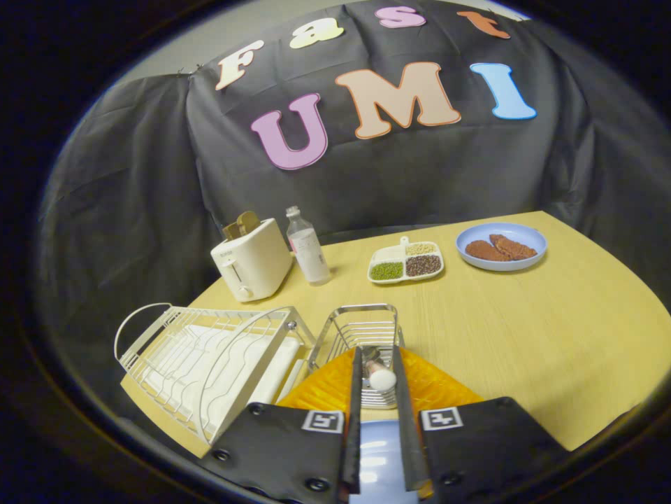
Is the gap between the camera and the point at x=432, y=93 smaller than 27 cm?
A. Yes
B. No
B
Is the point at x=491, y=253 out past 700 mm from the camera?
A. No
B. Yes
A
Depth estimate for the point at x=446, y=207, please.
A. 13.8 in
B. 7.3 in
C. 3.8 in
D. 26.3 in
D
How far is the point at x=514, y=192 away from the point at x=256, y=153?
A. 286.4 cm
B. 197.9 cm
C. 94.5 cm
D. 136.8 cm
C
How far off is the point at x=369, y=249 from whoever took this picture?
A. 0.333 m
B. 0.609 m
B
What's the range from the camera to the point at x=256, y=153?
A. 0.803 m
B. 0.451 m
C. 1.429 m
A
